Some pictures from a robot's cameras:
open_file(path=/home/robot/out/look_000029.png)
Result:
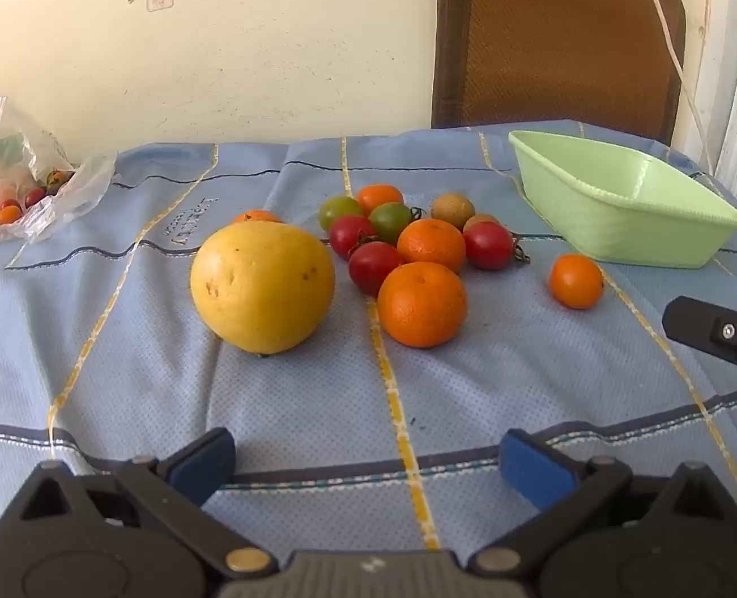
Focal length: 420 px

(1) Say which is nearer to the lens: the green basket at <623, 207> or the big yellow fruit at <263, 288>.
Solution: the big yellow fruit
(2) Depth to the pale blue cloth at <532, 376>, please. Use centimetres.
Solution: 17.0 cm
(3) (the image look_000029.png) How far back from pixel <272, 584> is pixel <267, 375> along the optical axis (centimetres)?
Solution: 12.5 cm
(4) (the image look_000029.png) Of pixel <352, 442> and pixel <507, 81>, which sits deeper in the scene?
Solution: pixel <507, 81>
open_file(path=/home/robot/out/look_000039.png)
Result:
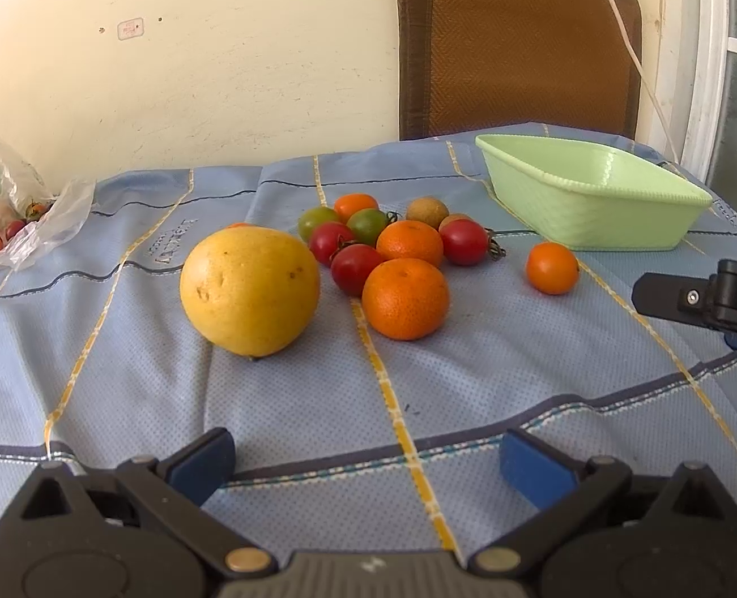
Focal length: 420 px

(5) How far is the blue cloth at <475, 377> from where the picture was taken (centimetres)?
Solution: 17.2 cm
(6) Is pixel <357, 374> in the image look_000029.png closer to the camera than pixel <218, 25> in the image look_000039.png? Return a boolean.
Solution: true
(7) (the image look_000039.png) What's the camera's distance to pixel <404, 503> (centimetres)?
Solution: 12.8 cm
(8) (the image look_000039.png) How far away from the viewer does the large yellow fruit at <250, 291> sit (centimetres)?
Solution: 15.7 cm
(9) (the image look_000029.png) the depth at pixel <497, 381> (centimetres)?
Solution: 17.1 cm
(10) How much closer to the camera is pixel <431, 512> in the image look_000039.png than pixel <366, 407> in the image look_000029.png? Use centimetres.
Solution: 3.6 cm
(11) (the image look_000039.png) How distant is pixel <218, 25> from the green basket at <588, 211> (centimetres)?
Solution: 43.7 cm
